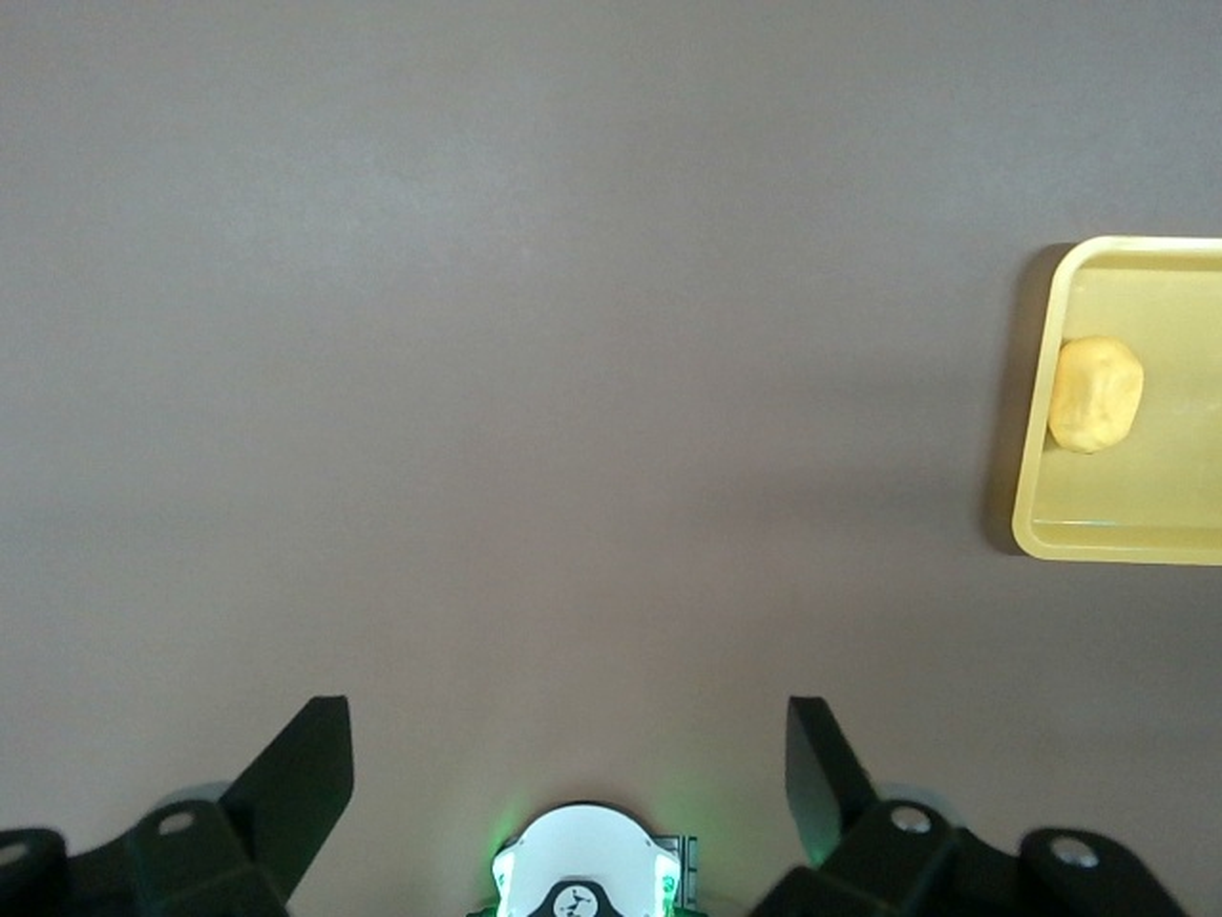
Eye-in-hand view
What's the end-to-end length of the potato seen at column 1100, row 377, in cm? Leave out the unit. -> 9.0
In the actual world, the potato seen at column 1100, row 377 is how far from the tray seen at column 1138, row 501, in cm? Leave out the unit. -> 13.9
